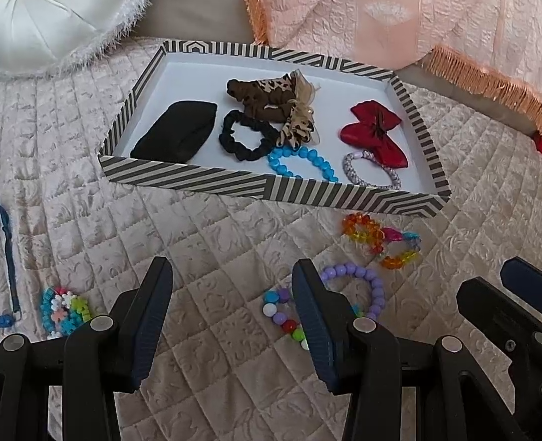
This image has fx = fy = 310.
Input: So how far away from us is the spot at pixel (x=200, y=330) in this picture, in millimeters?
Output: 199 mm
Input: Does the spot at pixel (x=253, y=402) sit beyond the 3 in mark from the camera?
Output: yes
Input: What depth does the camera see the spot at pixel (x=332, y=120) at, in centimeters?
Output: 34.7 cm
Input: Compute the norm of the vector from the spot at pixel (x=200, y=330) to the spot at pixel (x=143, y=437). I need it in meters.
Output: 0.088 m
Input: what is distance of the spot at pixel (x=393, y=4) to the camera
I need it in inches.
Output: 13.8 in
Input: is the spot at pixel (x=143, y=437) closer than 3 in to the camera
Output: no
